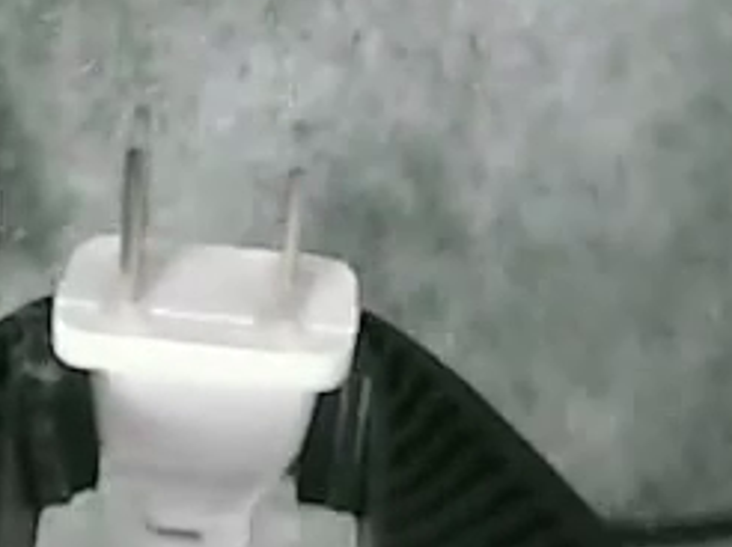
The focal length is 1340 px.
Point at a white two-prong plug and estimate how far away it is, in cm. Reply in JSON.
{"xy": [209, 346], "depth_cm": 11.5}
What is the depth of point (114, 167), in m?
0.168
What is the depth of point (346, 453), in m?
0.117
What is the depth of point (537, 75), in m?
0.166
